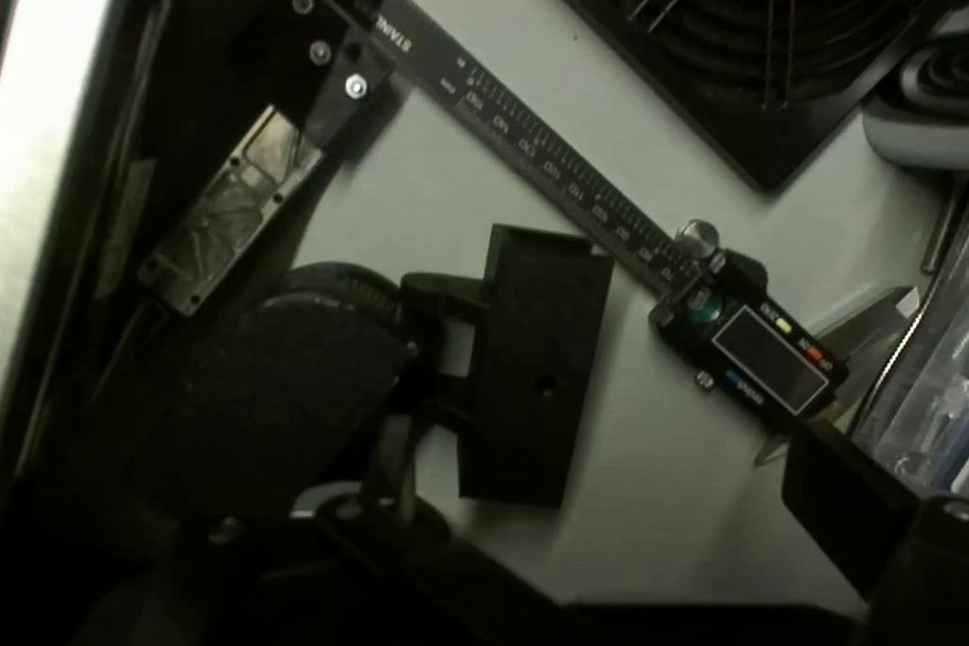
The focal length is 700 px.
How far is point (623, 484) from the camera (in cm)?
24.5
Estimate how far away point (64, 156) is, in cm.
13.8
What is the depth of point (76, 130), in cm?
13.8
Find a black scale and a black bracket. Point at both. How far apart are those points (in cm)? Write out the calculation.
Black scale: pixel (731, 330), depth ≈ 21.6 cm
Black bracket: pixel (508, 406), depth ≈ 20.0 cm
Offset in the image plane ≈ 7.4 cm
Depth offset = 21.6 - 20.0 = 1.6 cm
Total distance = sqrt(offset in the image plane^2 + depth offset^2) = sqrt(7.4^2 + 1.6^2) = 7.6 cm
